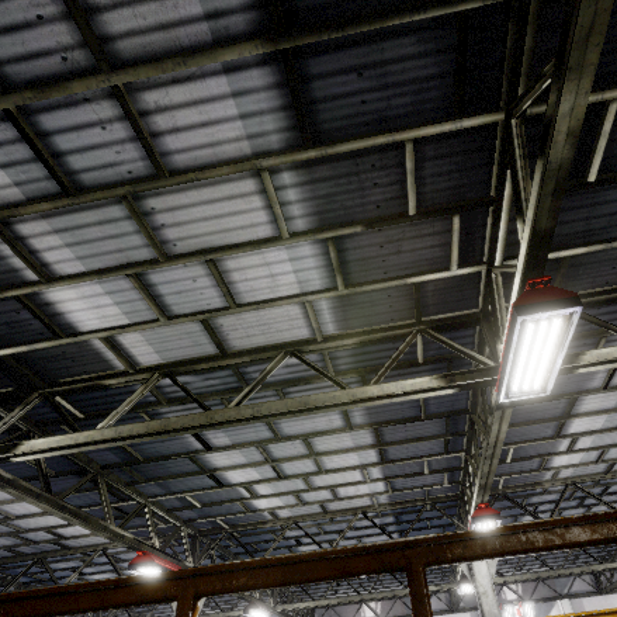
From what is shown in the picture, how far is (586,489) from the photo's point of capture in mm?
10871

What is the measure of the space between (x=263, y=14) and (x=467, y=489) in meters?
11.1

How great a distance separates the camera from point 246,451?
9.20 metres

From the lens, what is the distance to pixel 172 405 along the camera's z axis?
7.64 metres

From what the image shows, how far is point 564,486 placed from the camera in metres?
11.8

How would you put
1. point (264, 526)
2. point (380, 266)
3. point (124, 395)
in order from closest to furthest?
point (380, 266), point (124, 395), point (264, 526)

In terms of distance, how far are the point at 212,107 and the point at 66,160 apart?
1.51 metres

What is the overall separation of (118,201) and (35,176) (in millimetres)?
720

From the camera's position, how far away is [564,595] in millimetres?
20966

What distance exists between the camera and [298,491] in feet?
35.6

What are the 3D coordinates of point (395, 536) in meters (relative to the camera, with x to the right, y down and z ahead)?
(2.98, 7.74, 14.43)

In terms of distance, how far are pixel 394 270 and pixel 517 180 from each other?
73.6 inches

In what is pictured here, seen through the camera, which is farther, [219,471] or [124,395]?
[219,471]

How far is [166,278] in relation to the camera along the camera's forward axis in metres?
5.66

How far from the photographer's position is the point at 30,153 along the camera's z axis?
450cm

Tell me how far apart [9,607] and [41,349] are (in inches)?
202

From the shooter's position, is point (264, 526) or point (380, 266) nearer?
point (380, 266)

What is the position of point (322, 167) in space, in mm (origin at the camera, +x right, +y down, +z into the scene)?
(164, -1378, 4617)

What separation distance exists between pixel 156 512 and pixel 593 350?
10.3 meters

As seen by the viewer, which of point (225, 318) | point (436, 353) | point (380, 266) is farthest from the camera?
point (436, 353)

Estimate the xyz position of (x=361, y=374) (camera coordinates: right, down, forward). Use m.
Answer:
(0.89, 1.09, 7.16)

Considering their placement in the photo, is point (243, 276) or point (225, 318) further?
point (225, 318)

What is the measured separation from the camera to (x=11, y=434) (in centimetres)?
814
